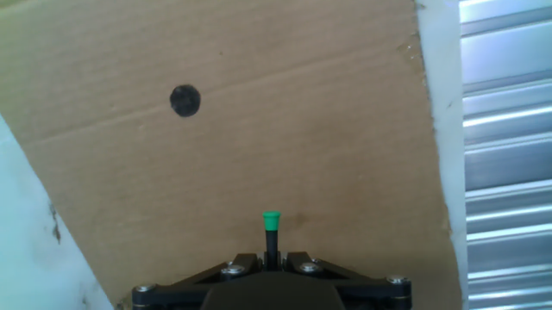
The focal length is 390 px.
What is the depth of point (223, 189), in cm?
29.2
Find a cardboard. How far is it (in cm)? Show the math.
Pixel: (305, 142)
Edges: (27, 154), (436, 154)
Size in pixels = 436 − 27 = 409 px
True size ≈ 29.9 cm
Distance from the camera = focal length × true size ÷ size in pixels = 390 × 29.9 ÷ 409 = 28.5 cm
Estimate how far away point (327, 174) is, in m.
0.282
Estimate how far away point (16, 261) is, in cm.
34.0
